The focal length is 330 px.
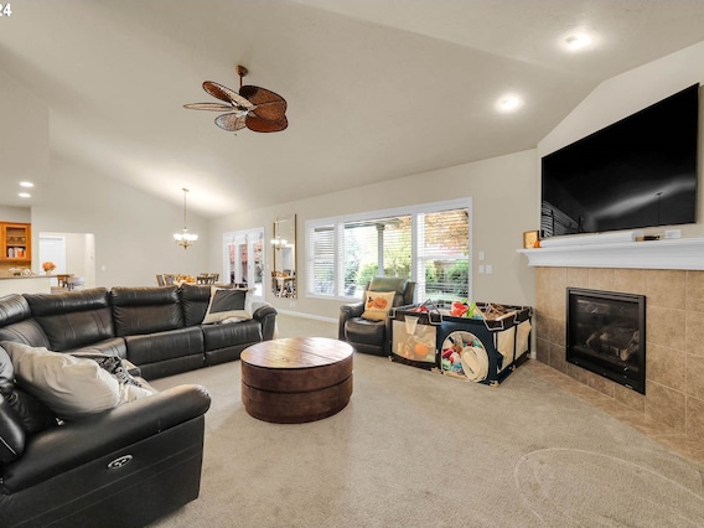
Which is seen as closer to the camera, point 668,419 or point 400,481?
point 400,481

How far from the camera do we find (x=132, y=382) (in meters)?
2.06

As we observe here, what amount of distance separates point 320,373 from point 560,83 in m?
3.42

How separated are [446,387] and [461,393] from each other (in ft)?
0.60

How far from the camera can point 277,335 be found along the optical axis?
16.3 ft

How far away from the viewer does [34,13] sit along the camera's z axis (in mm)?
3406

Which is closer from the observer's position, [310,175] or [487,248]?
[487,248]

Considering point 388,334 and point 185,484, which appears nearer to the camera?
point 185,484

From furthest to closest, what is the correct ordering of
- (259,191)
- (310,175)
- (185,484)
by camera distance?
(259,191), (310,175), (185,484)

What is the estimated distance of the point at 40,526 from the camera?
4.03 feet

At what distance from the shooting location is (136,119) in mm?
5373

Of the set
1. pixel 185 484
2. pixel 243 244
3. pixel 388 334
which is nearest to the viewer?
pixel 185 484

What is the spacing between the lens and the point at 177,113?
193 inches

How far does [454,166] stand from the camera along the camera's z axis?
4993 millimetres

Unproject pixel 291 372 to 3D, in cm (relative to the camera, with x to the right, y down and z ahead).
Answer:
(-46, 82, 252)

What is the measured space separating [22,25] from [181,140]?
7.47 feet

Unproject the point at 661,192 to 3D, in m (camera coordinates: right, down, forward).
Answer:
(2.44, -0.56, 2.62)

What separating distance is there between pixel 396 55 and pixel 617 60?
183cm

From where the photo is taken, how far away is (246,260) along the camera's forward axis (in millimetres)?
9553

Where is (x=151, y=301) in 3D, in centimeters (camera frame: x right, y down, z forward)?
(-243, 46, 401)

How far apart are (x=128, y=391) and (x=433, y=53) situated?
3390 millimetres

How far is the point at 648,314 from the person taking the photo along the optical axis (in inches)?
106

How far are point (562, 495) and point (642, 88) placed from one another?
321cm
